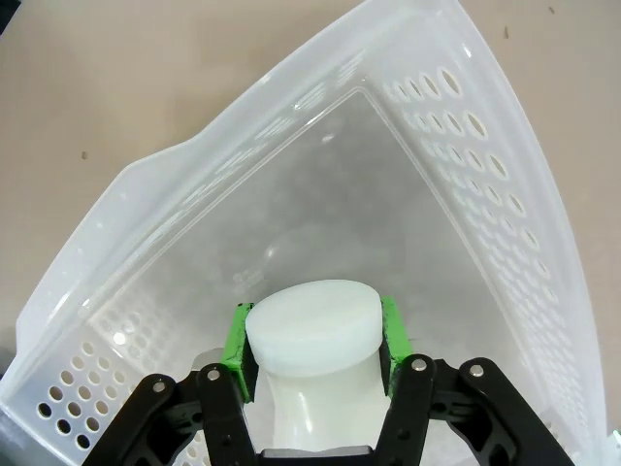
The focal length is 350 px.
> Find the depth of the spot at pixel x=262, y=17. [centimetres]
11.7 cm.
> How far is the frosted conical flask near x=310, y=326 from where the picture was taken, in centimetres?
12.1 cm.
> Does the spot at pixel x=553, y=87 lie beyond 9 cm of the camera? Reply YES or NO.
YES.
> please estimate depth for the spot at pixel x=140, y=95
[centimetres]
12.7 cm.
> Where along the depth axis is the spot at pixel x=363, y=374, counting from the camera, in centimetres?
12.1 cm.
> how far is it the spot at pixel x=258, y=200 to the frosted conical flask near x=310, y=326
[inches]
2.2 in.
